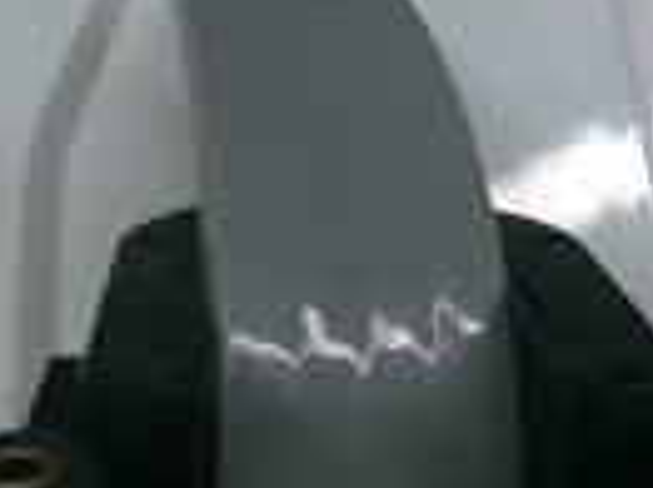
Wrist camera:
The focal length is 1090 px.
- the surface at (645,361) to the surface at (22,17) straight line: 91 millimetres
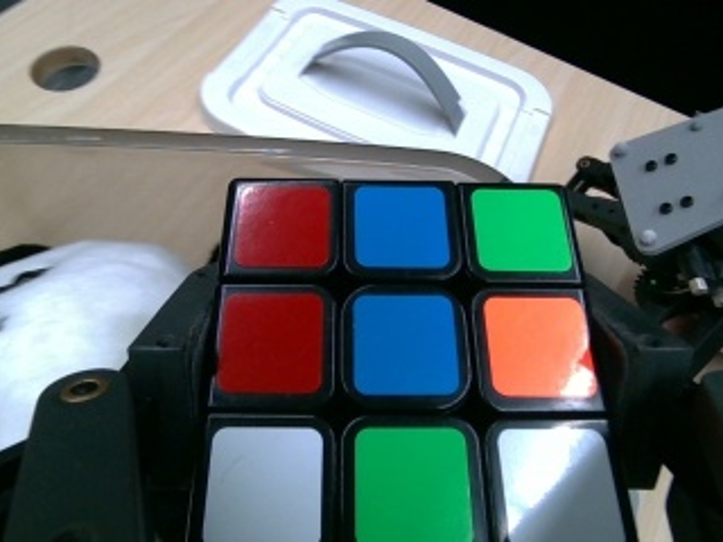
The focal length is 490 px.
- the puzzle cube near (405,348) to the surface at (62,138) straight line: 160 millimetres
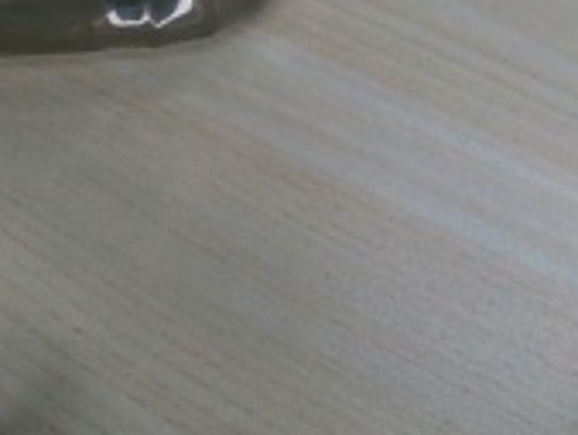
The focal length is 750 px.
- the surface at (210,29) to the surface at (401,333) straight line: 64 millimetres
